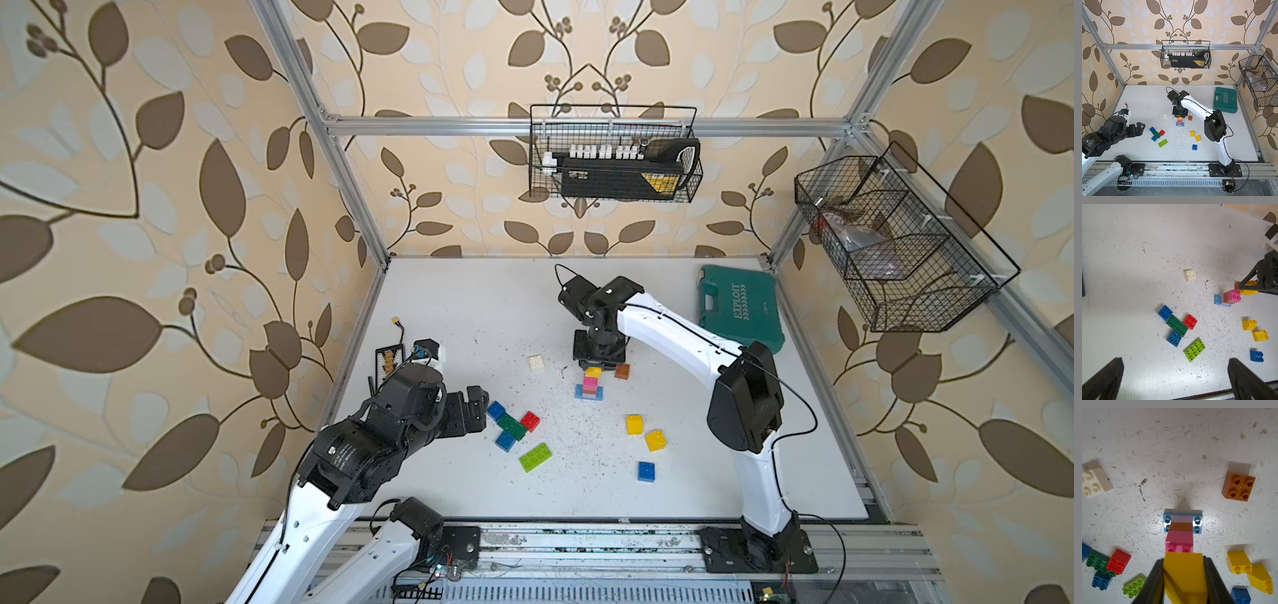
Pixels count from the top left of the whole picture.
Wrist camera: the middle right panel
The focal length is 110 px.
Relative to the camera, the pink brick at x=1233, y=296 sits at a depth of 13.6 in.
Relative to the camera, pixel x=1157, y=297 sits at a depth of 13.1 in.
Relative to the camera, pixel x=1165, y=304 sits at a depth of 13.2 in.
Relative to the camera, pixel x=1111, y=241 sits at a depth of 12.9 in.
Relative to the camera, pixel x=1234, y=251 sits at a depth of 19.0 in.
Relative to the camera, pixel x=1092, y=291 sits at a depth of 11.1 in.
